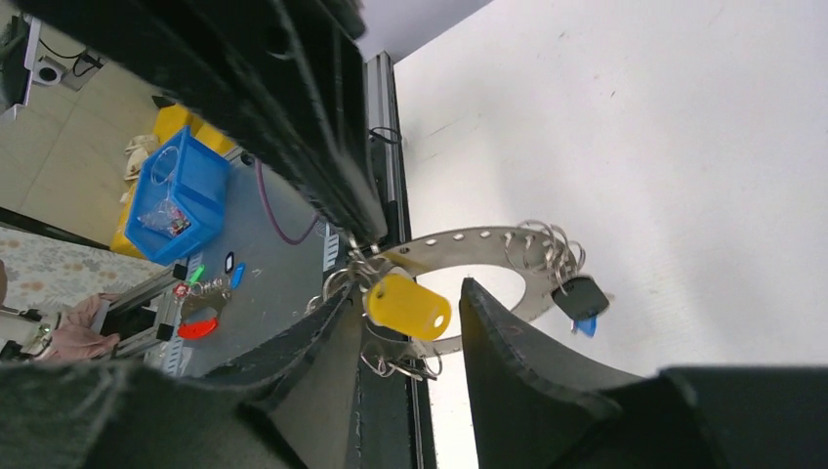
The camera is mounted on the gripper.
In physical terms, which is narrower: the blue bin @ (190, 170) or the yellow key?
the yellow key

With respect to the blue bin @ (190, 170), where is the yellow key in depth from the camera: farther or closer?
closer

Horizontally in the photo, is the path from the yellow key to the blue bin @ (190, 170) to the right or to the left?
left

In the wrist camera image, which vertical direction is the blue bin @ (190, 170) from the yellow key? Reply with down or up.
up

